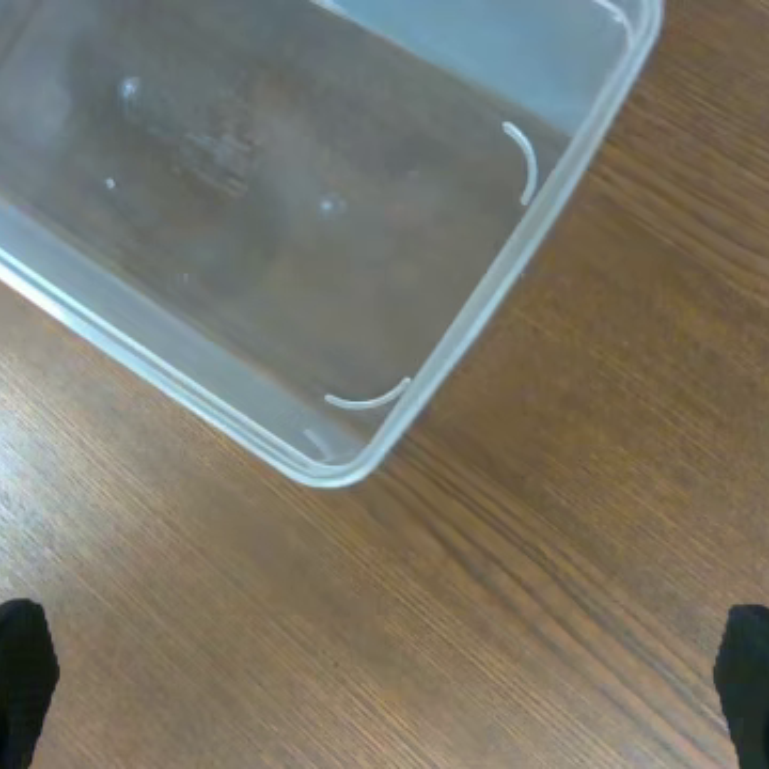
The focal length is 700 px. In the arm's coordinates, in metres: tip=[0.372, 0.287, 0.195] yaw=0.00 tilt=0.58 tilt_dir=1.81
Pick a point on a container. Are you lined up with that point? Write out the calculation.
Container: at (259, 178)
Going straight down, the gripper lands at: (453, 529)
Error right in the picture ≈ -0.090 m
Error up in the picture ≈ 0.161 m
Picture right, in the arm's axes = (cos(yaw), sin(yaw)) = (cos(0.00), sin(0.00)) = (1.000, 0.000)
Picture up, in the arm's axes = (-sin(yaw), cos(yaw)) = (0.000, 1.000)
Move = error right × picture right + error up × picture up = -0.090 × (1.000, 0.000) + 0.161 × (0.000, 1.000) = (-0.090, 0.161) m
Target = tip + move = (0.372, 0.287) + (-0.090, 0.161) = (0.282, 0.448) m
Distance to move = √((-0.090)² + 0.161²) = 0.184 m
Lined up (within 0.02 m)? 0.184 ≥ 0.02, so no
